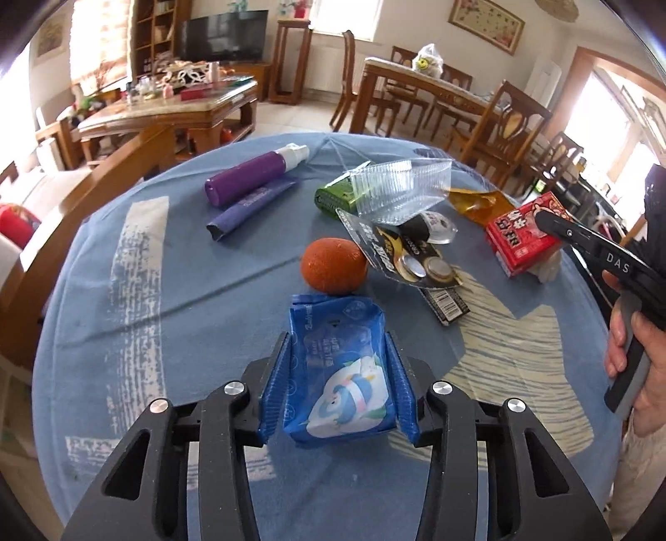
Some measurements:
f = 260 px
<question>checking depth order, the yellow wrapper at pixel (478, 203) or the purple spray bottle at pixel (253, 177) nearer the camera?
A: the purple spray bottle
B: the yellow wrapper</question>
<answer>A</answer>
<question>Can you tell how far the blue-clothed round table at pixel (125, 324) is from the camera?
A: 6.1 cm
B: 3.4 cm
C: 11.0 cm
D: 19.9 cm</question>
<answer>C</answer>
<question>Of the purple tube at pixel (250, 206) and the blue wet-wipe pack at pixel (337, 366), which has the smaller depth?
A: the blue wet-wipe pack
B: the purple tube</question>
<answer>A</answer>
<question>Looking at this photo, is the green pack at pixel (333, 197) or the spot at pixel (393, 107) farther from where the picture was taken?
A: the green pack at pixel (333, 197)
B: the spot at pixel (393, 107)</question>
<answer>B</answer>
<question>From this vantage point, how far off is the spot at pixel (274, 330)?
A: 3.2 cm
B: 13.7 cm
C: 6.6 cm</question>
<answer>B</answer>
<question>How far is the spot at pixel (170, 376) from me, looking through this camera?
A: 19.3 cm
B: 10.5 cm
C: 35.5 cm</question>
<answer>B</answer>
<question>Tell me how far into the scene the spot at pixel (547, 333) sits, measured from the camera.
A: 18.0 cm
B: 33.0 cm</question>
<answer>A</answer>
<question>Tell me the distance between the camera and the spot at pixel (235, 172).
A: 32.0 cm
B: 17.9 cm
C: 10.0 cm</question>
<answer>B</answer>
